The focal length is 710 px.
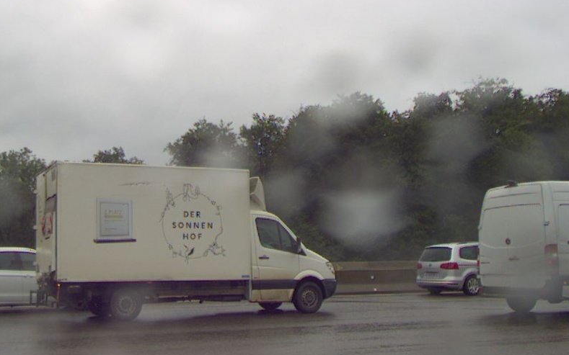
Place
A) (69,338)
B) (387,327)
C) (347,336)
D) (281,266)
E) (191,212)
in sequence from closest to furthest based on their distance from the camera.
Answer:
(347,336), (387,327), (69,338), (191,212), (281,266)

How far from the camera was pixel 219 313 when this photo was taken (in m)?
15.5

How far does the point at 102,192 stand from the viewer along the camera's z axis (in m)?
13.9

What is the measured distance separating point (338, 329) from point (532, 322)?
342 cm

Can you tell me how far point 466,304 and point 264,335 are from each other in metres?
4.16

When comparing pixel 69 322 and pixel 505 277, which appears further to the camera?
pixel 505 277

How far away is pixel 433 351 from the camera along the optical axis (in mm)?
8558

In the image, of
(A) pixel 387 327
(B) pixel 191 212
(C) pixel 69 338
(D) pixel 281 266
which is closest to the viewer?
(A) pixel 387 327

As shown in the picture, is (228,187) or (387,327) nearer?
(387,327)

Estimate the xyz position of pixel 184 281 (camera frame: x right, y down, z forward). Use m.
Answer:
(-2.19, 2.18, 15.27)

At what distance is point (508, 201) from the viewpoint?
1522 cm

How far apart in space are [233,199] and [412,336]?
21.3 ft

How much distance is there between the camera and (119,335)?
45.3 feet

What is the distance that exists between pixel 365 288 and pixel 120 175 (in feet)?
43.8

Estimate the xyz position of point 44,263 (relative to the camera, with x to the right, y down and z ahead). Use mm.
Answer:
(-4637, 1600, 13159)

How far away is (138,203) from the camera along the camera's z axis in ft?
46.8

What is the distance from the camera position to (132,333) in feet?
46.1

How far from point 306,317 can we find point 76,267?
547 centimetres

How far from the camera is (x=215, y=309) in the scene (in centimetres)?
1565

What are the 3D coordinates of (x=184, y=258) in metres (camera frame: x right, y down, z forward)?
(-2.08, 1.62, 14.67)

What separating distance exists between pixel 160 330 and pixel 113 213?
2.54 metres

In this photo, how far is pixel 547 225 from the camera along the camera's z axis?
585 inches

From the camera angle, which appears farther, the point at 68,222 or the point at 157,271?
the point at 157,271
